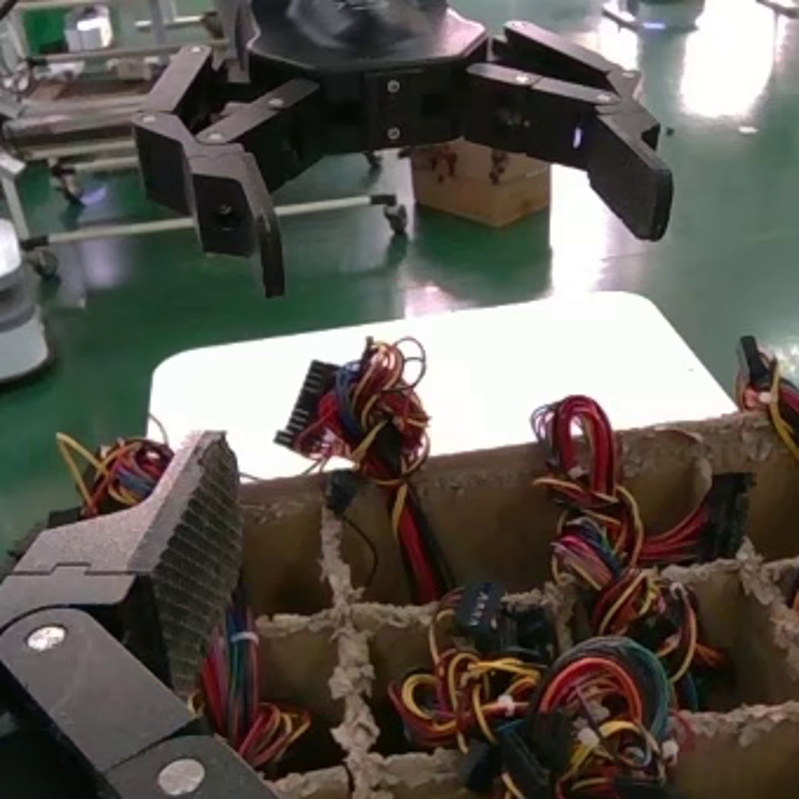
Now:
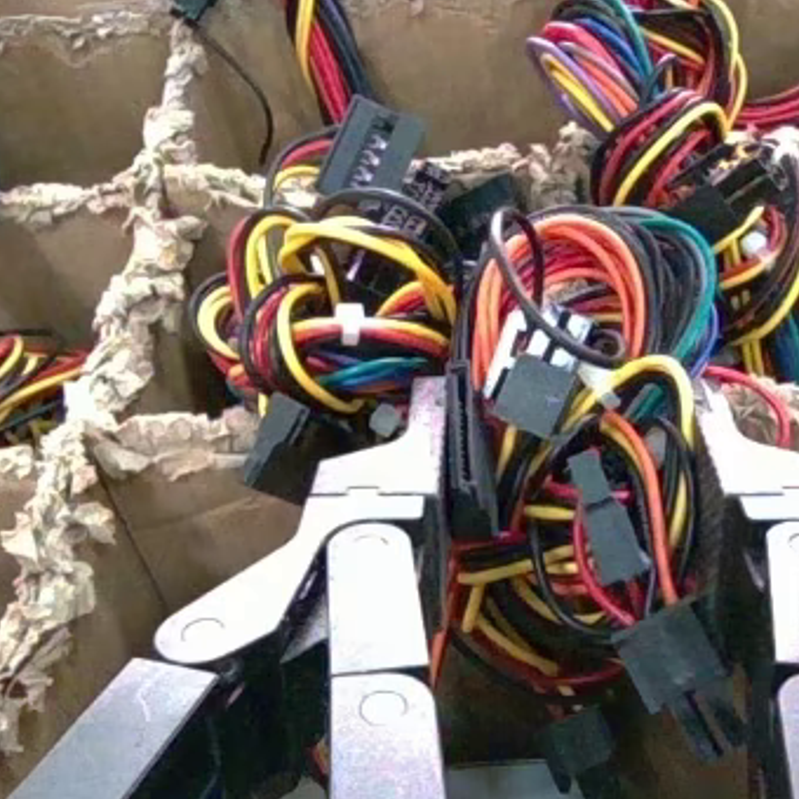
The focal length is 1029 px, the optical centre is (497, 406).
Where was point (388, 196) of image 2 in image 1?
[501, 625]
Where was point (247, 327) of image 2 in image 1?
[455, 697]
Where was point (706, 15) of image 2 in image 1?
[622, 502]
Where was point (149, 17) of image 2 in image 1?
[305, 505]
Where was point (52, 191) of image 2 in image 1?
[286, 619]
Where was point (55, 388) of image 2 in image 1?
[302, 732]
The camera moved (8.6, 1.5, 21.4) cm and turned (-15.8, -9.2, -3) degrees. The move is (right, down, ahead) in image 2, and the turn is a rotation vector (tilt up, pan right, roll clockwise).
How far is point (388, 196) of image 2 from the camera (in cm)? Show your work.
Same point in image 1: (501, 625)
Lens distortion: small
With the camera's turn undone = (501, 625) rotated by (15.8, 9.2, 3) degrees = (663, 343)
Parallax in x = 663 - 388 = 275 px
Pixels from centre = 663 - 497 = 166 px
Depth = (focal length * move right - pixels from centre * move ahead) / parallax = (1029 * 8.6 - 166 * 21.4) / 275 = (8849.4 - 3552.4) / 275 = 5297 / 275 = 19.3 cm
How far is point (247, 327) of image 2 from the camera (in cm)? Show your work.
Same point in image 1: (455, 697)
Lens distortion: small
With the camera's turn undone = (455, 697) rotated by (15.8, 9.2, 3) degrees = (613, 408)
Parallax in x = 613 - 247 = 366 px
Pixels from centre = 613 - 497 = 116 px
Depth = (focal length * move right - pixels from centre * move ahead) / parallax = (1029 * 8.6 - 116 * 21.4) / 366 = (8849.4 - 2482.4) / 366 = 6367 / 366 = 17.4 cm
